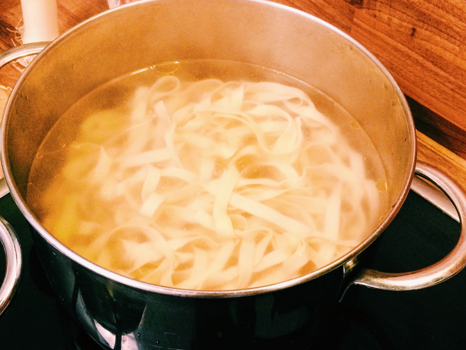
What's the overall length of the cooked pasta?
A. 21.0 cm
B. 38.1 cm
-> A
